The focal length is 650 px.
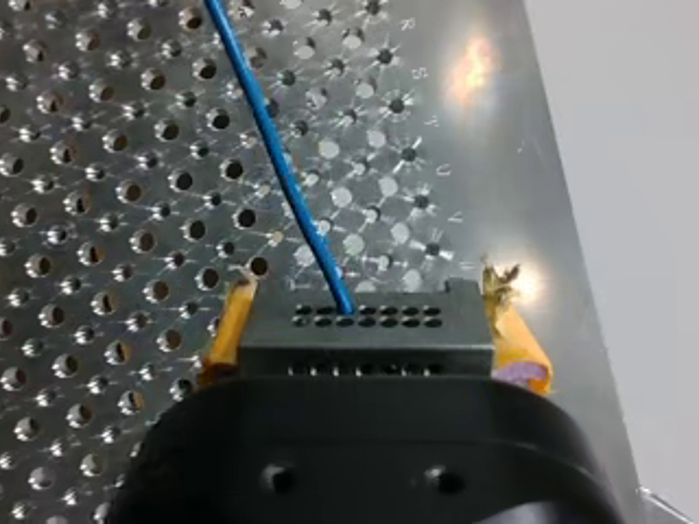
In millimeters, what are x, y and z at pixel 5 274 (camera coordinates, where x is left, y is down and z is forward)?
(131, 5, 253)

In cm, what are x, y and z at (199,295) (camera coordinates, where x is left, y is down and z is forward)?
(5.9, 1.3, 25.8)

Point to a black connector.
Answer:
[363, 341]

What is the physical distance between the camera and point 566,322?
0.269 m

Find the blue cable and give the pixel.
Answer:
(280, 164)

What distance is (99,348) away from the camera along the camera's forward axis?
0.840 ft

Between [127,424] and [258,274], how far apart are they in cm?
7.7

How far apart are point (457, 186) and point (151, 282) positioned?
0.127 metres

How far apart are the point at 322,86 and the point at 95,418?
0.157m

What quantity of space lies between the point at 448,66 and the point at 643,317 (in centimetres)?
13.2

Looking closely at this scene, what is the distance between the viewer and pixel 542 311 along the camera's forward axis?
0.881 feet

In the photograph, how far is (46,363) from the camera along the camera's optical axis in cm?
25.5

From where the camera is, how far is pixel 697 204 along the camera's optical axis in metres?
0.272

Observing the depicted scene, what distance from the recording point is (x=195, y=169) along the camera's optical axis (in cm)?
25.8

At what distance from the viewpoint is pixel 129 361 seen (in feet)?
0.844

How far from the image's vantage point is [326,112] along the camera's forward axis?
261 millimetres
